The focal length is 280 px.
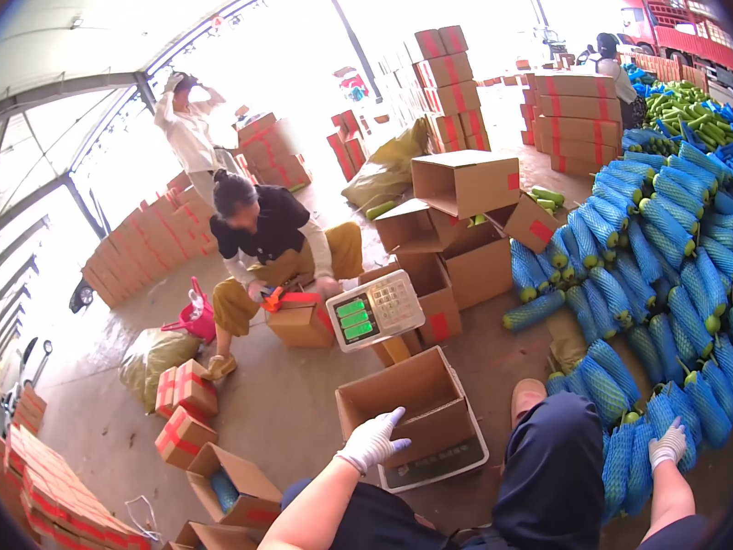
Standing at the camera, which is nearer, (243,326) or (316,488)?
(316,488)

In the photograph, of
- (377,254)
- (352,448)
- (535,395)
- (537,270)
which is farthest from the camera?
(377,254)

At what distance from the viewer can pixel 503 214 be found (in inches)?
35.41

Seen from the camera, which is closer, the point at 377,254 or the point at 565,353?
the point at 565,353

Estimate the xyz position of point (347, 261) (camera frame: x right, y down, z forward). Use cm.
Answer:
(-7.7, -5.4, 117.2)

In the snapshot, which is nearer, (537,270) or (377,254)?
(537,270)

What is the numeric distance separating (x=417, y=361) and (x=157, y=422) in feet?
4.211

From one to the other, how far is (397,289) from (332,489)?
19.68 inches

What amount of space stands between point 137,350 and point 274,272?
118.4 cm

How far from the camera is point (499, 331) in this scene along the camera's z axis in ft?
2.947

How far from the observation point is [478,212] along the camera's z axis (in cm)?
71.6

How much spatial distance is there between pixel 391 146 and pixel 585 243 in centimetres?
144.8

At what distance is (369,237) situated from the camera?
1.662 metres

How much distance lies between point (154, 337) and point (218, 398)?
2.479 ft

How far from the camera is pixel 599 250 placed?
71.7 cm

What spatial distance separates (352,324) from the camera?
0.730 meters

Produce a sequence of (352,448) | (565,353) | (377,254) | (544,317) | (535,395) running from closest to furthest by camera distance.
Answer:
(352,448)
(535,395)
(565,353)
(544,317)
(377,254)

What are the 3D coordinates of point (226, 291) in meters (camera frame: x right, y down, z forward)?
(-0.646, 0.081, 1.189)

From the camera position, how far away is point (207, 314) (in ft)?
4.564

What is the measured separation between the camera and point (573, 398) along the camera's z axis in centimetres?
28.9

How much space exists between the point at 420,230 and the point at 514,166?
21.55 inches

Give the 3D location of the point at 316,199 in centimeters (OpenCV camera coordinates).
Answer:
(-46.7, -69.9, 253.6)

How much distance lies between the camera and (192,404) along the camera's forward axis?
0.914 metres
